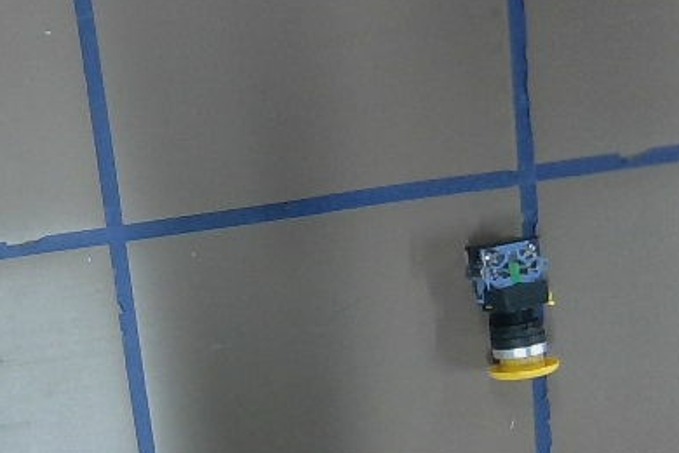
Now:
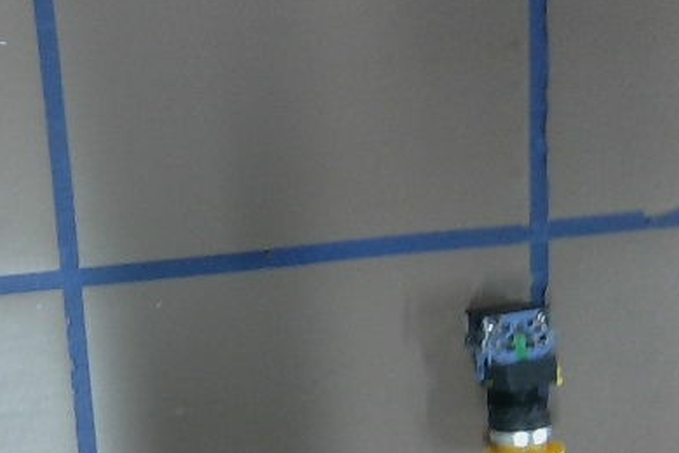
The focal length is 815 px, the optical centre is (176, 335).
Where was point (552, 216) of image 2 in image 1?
[538, 161]
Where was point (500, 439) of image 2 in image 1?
[502, 354]
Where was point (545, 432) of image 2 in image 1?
[541, 347]
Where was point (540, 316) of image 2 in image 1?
[531, 246]
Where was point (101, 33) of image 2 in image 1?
[134, 16]
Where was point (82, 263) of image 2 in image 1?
[125, 221]
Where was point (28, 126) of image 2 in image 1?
[74, 100]
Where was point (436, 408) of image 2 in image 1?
[442, 334]
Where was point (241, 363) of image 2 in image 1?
[268, 301]
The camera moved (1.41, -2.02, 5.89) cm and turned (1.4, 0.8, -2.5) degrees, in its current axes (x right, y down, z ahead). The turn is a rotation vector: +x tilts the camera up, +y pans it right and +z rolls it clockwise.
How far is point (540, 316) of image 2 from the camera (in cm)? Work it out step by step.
In image 1: (531, 246)
Lens distortion: small
With the camera's turn undone = (531, 246) rotated by (-1.4, -0.8, 2.5) degrees = (520, 282)
Disparity in y = 282 - 316 = -34 px
Pixels from centre = 282 - 335 = -53 px
Depth = (focal length * move down - pixels from centre * move ahead) / disparity = (815 * (-2.02) - (-53) * 5.89) / (-34) = (-1646.3 - (-312.17)) / (-34) = -1334.13 / (-34) = 39.2 cm
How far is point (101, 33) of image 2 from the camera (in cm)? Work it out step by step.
In image 1: (134, 16)
Lens distortion: small
With the camera's turn undone = (134, 16) rotated by (-1.4, -0.8, 2.5) degrees = (136, 37)
Disparity in x = 136 - 101 = 35 px
Pixels from centre = 136 - 176 = -40 px
Depth = (focal length * move right - pixels from centre * move ahead) / disparity = (815 * 1.41 - (-40) * 5.89) / 35 = (1149.15 - (-235.6)) / 35 = 1384.75 / 35 = 39.6 cm
